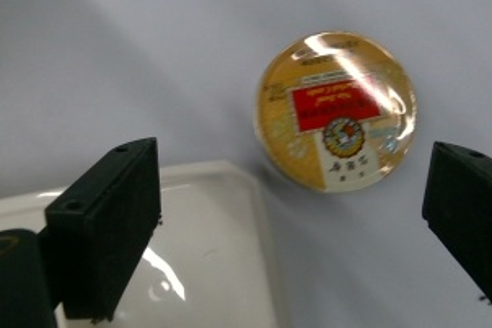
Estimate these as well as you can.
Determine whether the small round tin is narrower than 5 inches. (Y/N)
Y

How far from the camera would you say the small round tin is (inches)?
6 inches

